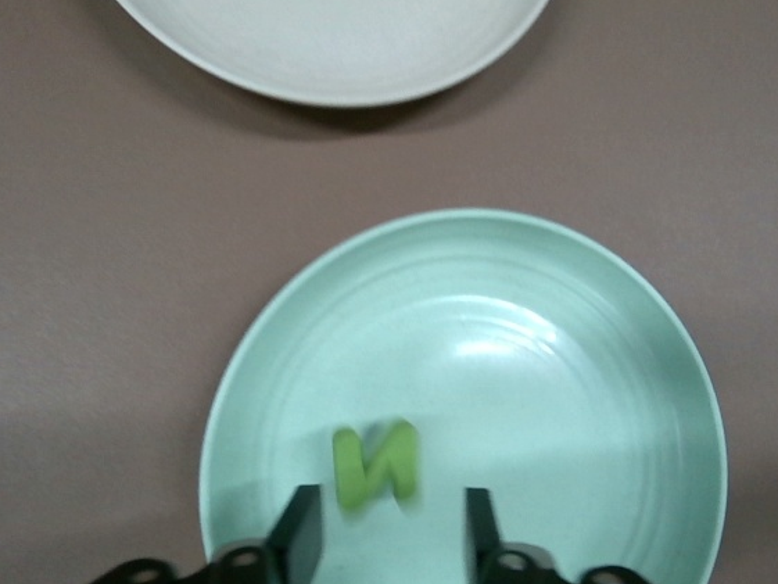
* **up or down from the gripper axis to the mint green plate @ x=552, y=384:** up
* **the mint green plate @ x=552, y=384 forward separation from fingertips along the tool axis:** 6.4 cm
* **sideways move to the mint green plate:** 6.3 cm right
